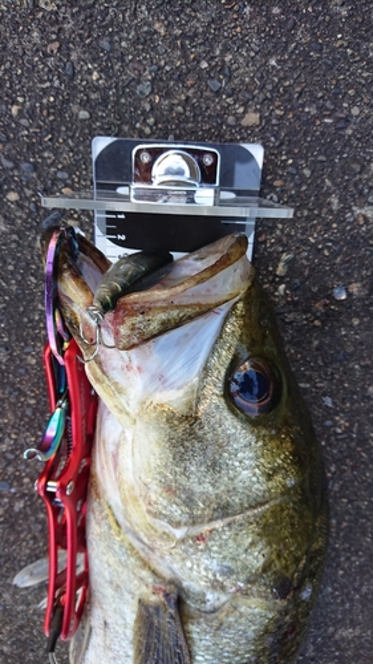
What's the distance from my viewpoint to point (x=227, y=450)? 13.3 in
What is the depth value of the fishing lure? 12.2 in
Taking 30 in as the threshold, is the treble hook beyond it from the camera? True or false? false
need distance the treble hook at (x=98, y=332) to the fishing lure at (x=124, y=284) 1.0 in
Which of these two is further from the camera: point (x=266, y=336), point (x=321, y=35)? point (x=321, y=35)
